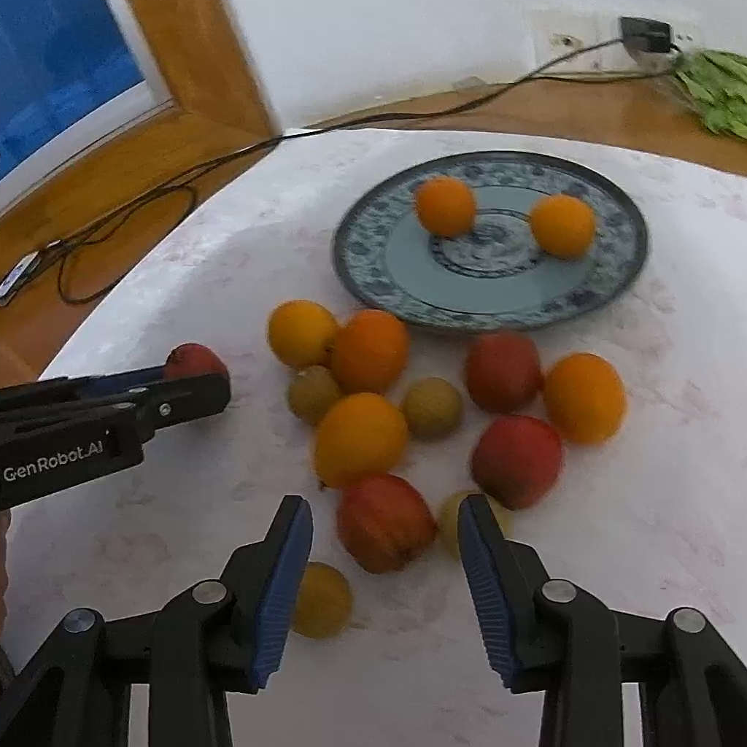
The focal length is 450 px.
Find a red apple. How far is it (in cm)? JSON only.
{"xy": [384, 522], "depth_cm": 13.5}
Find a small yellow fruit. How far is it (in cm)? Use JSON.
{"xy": [322, 599], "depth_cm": 13.1}
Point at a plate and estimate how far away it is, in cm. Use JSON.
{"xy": [620, 267], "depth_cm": 19.7}
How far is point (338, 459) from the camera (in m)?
0.158
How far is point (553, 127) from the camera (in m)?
0.342
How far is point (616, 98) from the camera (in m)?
0.368
